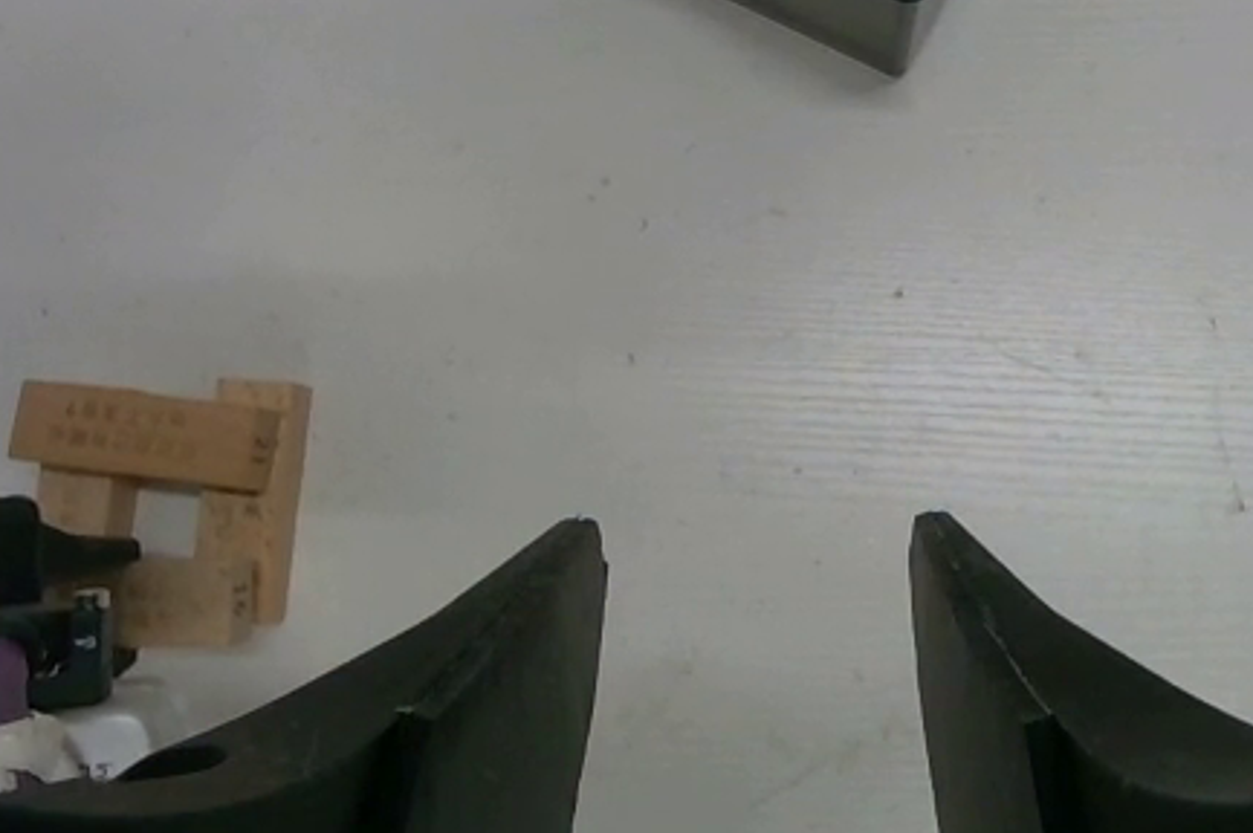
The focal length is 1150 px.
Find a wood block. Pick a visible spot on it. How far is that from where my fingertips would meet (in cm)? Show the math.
Where the fingertips would meet: pixel (755, 541), depth ≈ 14.9 cm
Wood block: pixel (73, 426), depth ≈ 33.7 cm
Forward = object depth - fingertip depth = 33.7 - 14.9 = 18.8 cm
Right of the fingertips ≈ -20.9 cm
Down from the fingertips ≈ -0.9 cm
Total distance = √(forward² + right² + down²) = √(18.8² + (-20.9)² + (-0.9)²) = 28.1 cm
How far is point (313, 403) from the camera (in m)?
0.36
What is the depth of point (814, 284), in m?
0.36
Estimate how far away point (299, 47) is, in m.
0.38
